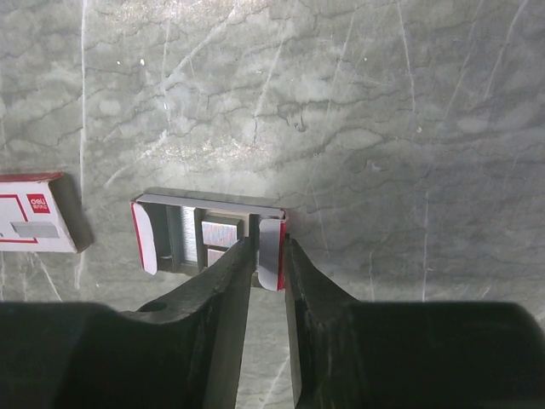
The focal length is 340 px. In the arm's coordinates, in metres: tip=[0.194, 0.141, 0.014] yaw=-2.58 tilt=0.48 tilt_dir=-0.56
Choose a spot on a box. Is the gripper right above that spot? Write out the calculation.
Box: at (43, 219)
Spot straight below the gripper: (266, 244)
Offset right in the image ≈ -0.109 m
Offset up in the image ≈ 0.005 m
Image right, in the arm's axes = (cos(yaw), sin(yaw)) = (cos(-2.58), sin(-2.58)) = (-0.846, -0.533)
Image up, in the arm's axes = (-sin(yaw), cos(yaw)) = (0.533, -0.846)
Move = offset right × image right + offset up × image up = -0.109 × (-0.846, -0.533) + 0.005 × (0.533, -0.846) = (0.095, 0.054) m
Goal = tip + move = (0.194, 0.141) + (0.095, 0.054) = (0.289, 0.195) m
Length of the move = √(0.095² + 0.054²) = 0.109 m
Lined up (within 0.02 m)? 0.109 ≥ 0.02, so no
